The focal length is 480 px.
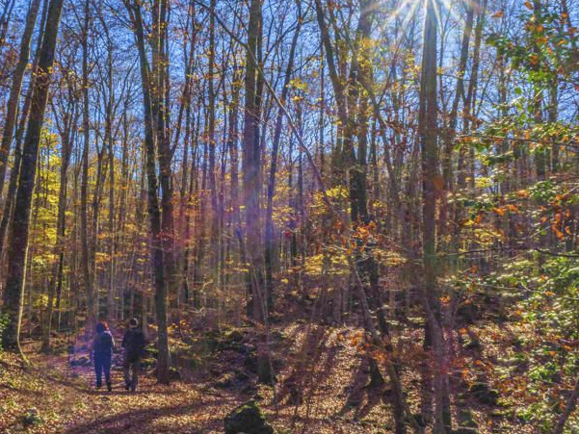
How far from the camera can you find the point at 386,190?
1417 cm

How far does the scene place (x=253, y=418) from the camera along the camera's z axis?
7.76 metres

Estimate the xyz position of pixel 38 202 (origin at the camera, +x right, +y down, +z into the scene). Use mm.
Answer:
(-11687, -669, 21006)

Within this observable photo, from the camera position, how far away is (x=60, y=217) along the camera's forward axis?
73.6 ft

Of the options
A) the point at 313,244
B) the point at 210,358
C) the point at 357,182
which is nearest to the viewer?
the point at 313,244

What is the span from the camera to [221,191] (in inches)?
973

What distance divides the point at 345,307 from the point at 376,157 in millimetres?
7860

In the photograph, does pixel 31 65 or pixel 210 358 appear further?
pixel 210 358

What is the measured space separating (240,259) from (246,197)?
10.7 m

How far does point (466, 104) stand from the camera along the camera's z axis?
50.7 feet

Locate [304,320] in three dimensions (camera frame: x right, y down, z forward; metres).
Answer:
(0.60, 4.47, 20.91)

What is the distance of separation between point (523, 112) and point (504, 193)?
92cm

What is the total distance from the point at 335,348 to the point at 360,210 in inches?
357

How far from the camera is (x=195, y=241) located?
22.1m

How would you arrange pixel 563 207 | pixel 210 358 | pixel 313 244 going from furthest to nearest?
pixel 210 358 → pixel 313 244 → pixel 563 207

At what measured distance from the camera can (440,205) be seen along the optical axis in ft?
19.0

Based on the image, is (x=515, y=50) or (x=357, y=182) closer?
(x=515, y=50)

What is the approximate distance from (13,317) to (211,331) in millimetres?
8398

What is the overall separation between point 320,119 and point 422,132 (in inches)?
430

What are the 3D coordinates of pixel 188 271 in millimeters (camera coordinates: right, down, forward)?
(-4943, 2657, 22845)

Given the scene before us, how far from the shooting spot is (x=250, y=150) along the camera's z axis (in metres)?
13.5

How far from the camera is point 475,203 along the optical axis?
5455 millimetres

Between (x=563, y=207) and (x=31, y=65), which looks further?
(x=31, y=65)
